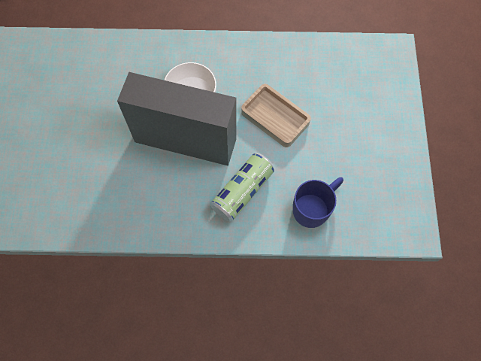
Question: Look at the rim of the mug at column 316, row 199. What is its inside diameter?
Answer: 7.0 centimetres.

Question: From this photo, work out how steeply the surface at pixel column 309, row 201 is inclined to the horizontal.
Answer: 0 deg.

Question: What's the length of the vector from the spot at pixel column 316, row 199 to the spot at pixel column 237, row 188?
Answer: 15.9 centimetres.

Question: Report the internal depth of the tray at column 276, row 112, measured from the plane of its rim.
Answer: 1.5 centimetres.

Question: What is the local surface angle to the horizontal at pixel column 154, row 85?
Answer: 0 deg.

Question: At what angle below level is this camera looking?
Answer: 69 deg.

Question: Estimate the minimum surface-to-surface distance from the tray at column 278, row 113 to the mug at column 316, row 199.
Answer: 10.2 centimetres.

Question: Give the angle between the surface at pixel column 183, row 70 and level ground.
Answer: 86 deg.

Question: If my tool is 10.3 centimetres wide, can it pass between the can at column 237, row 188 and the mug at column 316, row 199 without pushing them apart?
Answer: Nope.

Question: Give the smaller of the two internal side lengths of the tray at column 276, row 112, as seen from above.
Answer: 6.6 centimetres.

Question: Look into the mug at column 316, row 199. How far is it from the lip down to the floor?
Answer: 6.6 centimetres.

